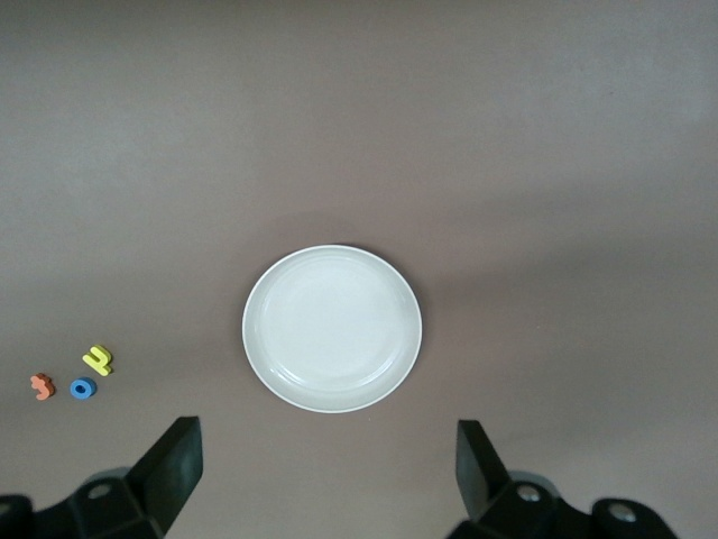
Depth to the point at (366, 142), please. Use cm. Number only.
45.6
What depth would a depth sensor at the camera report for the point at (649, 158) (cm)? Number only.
46.8
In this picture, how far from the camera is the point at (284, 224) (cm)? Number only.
47.5
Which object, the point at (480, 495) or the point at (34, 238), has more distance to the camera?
point at (34, 238)
